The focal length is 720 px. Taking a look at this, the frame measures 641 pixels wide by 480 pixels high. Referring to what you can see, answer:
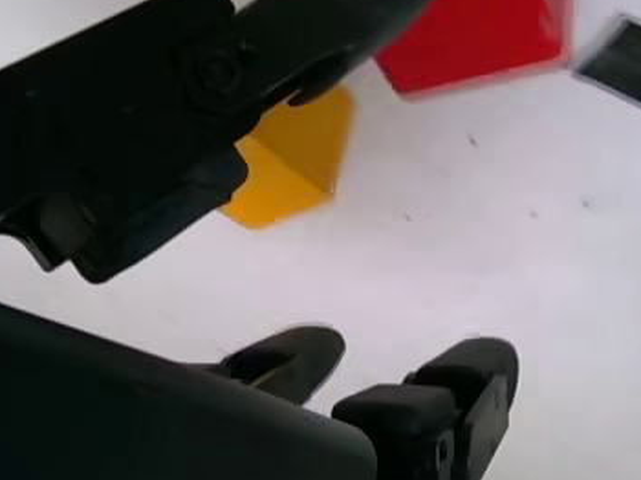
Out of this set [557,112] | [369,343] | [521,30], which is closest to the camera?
[521,30]

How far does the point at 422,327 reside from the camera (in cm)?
45.5

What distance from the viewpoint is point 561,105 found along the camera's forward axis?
0.871 feet

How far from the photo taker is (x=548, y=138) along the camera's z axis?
0.282 metres

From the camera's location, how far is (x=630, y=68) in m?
0.244

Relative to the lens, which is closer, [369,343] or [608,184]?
[608,184]

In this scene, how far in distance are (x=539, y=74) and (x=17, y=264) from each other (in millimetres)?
393

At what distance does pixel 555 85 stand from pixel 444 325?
0.217 m

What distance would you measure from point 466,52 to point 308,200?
9.4 cm

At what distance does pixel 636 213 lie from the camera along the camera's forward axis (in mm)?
309

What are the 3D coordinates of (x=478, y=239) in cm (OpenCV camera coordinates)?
(7.8, 0.0, 35.5)

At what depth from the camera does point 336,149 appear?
0.868 feet

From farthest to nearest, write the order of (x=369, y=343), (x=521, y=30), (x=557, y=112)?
1. (x=369, y=343)
2. (x=557, y=112)
3. (x=521, y=30)

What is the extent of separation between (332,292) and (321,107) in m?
0.194

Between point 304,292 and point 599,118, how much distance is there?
0.745 feet

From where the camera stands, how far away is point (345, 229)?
14.83 inches

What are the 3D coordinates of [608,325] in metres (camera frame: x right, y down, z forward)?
(0.160, 0.047, 0.399)

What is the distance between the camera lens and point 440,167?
314mm

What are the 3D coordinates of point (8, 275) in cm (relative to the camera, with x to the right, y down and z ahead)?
(-22.9, 2.6, 52.5)

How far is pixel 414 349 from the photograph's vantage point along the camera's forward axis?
485mm

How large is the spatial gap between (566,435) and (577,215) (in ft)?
1.005
